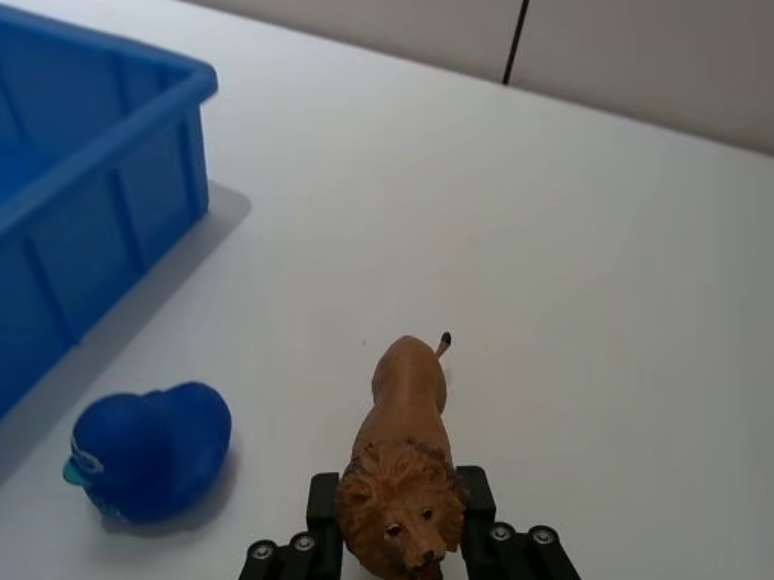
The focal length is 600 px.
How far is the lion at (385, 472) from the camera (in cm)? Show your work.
Physical size ≈ 2.9 cm
Edges: (342, 474), (454, 470)
Size in pixels = √((454 − 342)² + (474 − 470)²) = 112 px
Distance from the camera = focal length × physical size / size in pixels = 600 × 2.9 / 112 = 15.5 cm
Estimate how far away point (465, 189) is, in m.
0.350
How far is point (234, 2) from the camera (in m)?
0.486
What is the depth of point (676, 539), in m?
0.212
